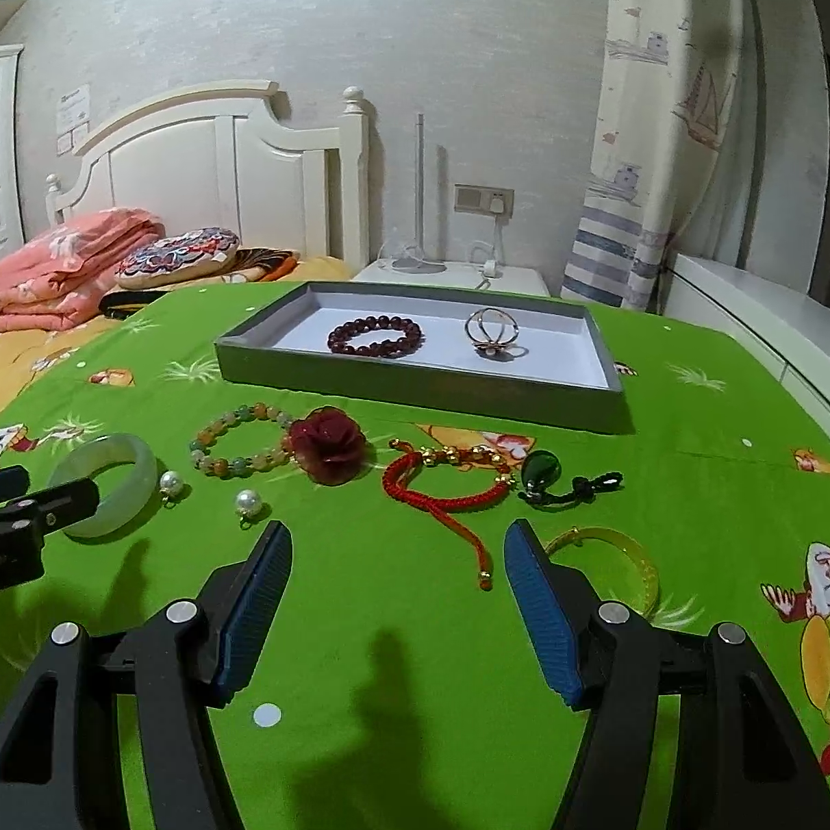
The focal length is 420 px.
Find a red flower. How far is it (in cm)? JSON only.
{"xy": [328, 441], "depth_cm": 22.0}
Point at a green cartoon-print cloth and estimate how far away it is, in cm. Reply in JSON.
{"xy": [423, 738], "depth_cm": 11.6}
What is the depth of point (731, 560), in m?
0.163
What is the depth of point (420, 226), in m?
1.136
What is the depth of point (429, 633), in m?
0.151
